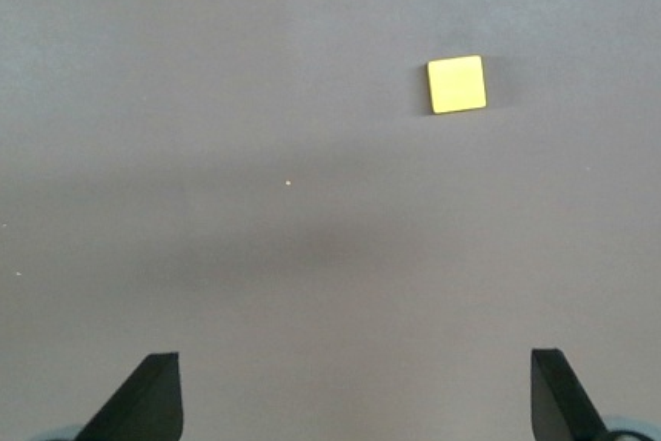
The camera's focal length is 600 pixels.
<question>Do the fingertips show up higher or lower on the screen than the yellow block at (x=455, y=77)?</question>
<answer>In the image, the fingertips appear lower than the yellow block at (x=455, y=77).</answer>
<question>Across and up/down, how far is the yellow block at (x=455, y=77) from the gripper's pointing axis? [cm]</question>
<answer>Move 7.2 centimetres right and 7.7 centimetres up.</answer>
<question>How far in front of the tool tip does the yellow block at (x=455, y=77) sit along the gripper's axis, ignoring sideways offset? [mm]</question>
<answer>Approximately 417 millimetres.</answer>
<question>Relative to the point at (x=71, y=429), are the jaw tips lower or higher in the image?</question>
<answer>The jaw tips are higher in the image.</answer>
